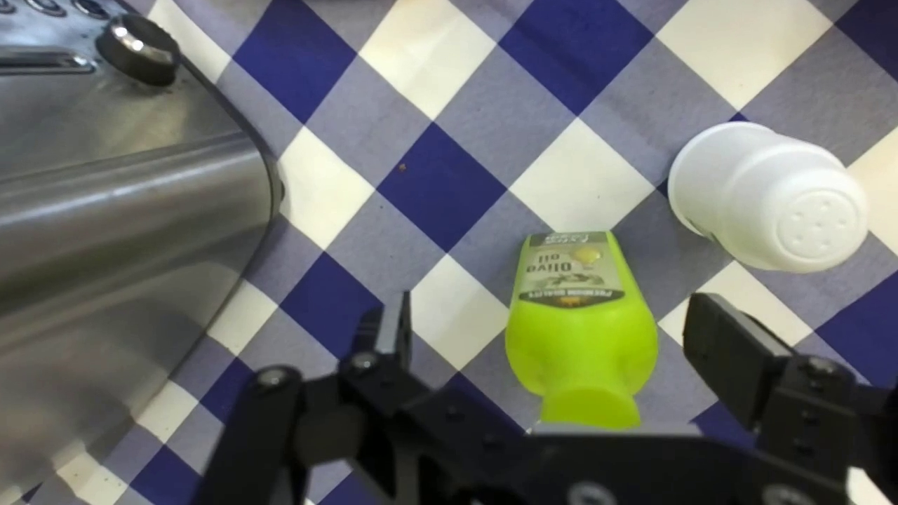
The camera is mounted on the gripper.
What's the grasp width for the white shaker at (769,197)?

4.0 cm

